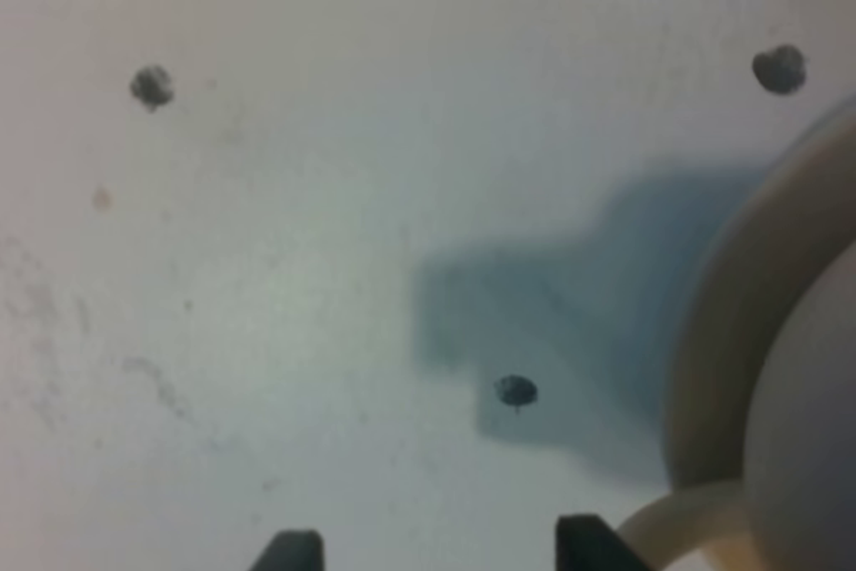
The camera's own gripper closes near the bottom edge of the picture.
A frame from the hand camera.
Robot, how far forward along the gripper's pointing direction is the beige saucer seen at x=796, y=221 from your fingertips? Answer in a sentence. The along-axis distance from the fingertips to the beige saucer seen at x=796, y=221 works out to 0.039 m.
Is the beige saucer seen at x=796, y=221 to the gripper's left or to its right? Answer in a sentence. To bring the tool in line with the beige saucer seen at x=796, y=221, nudge it right.
